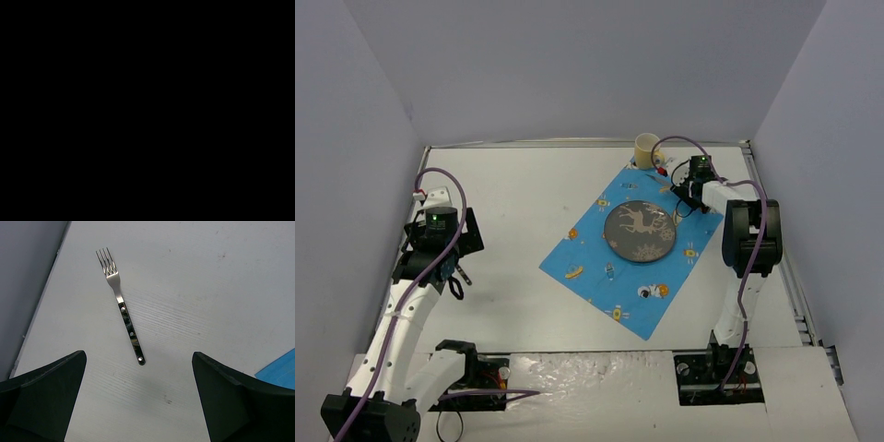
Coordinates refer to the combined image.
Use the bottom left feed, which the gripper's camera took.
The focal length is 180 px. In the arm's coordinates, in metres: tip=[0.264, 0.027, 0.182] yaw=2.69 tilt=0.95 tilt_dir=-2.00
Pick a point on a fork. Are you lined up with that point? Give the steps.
Fork: at (122, 308)
Spot straight below the gripper: (146, 350)
Gap right in the picture ≈ -0.042 m
Gap up in the picture ≈ 0.073 m
Picture right, in the arm's axes = (cos(yaw), sin(yaw)) = (cos(2.69), sin(2.69)) = (-0.900, 0.436)
Picture up, in the arm's axes = (-sin(yaw), cos(yaw)) = (-0.436, -0.900)
Move = gap right * picture right + gap up * picture up = -0.042 * (-0.900, 0.436) + 0.073 * (-0.436, -0.900) = (0.006, -0.084) m
New position = tip + move = (0.264, 0.027) + (0.006, -0.084) = (0.270, -0.057) m
Distance to move = sqrt(0.006^2 + (-0.084)^2) = 0.084 m
Lined up (within 0.02 m)? 0.084 >= 0.02, so no
